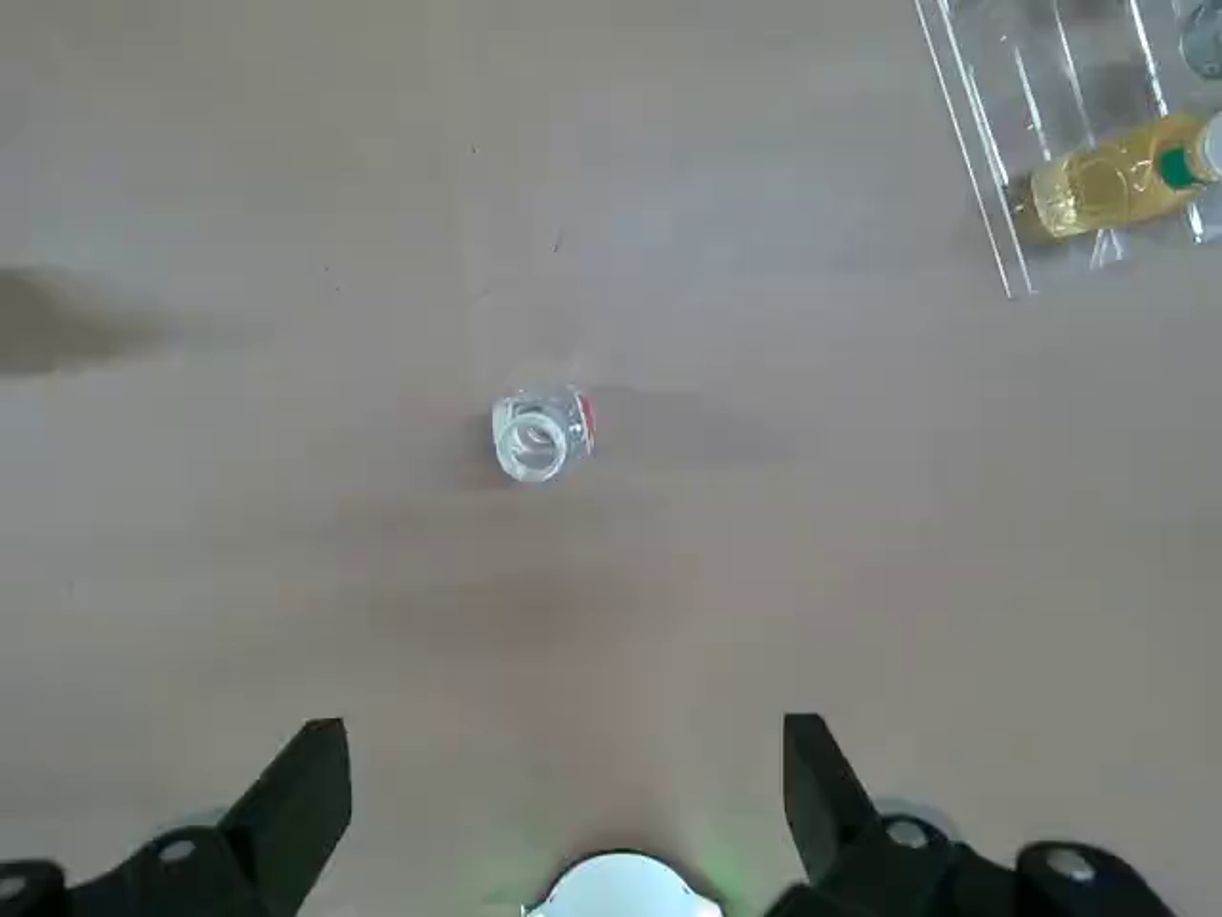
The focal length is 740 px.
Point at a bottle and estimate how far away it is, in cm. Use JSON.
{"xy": [1138, 176], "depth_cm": 49.0}
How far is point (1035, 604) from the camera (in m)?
0.656
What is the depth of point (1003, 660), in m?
0.664
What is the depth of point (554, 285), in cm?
61.3
